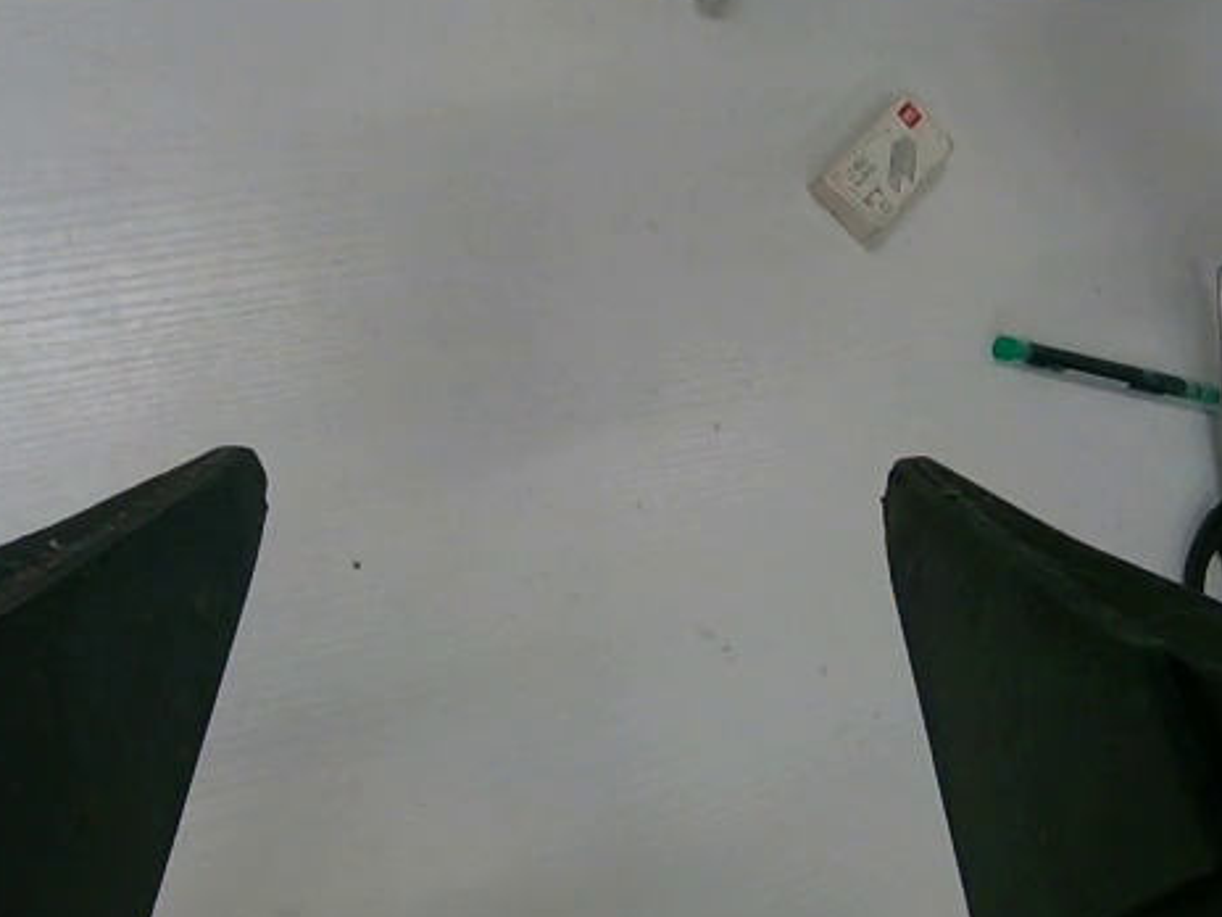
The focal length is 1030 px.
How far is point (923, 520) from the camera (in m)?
0.132
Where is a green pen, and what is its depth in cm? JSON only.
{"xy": [1104, 370], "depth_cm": 39.8}
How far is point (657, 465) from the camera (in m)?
0.343
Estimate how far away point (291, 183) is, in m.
0.329
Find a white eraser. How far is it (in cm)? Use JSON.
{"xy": [883, 169], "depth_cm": 37.9}
